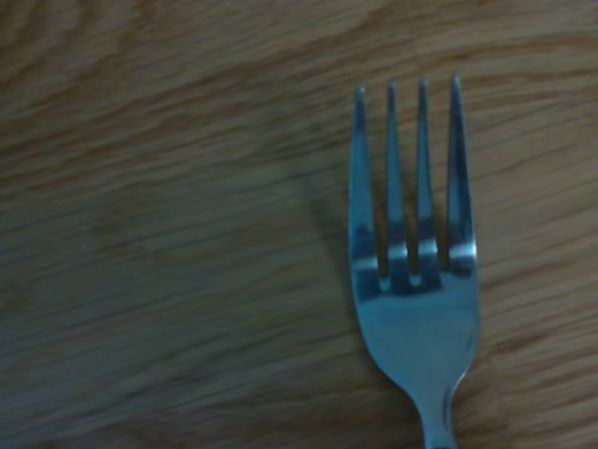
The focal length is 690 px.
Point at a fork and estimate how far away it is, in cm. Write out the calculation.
Pixel: (417, 318)
Endpoints: (359, 321), (478, 312)
Span in the image = sqrt((478 - 359)^2 + (321 - 312)^2) = 119 px
Physical span ≈ 2.5 cm
Distance = focal length * physical span / span in the image = 690 * 2.5 / 119 = 14.5 cm
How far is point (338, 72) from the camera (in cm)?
16.2
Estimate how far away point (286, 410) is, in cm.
15.0
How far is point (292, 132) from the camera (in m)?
0.16
